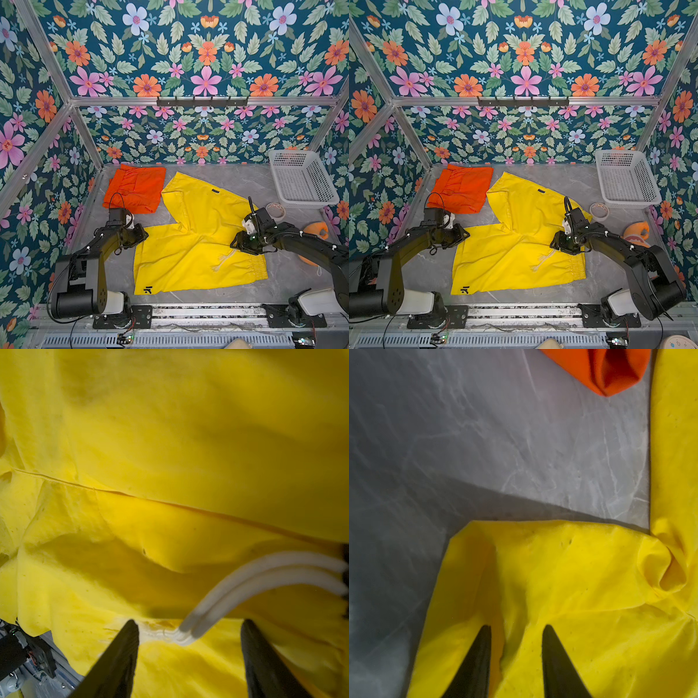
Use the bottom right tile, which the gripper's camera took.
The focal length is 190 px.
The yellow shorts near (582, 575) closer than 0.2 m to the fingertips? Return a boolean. True
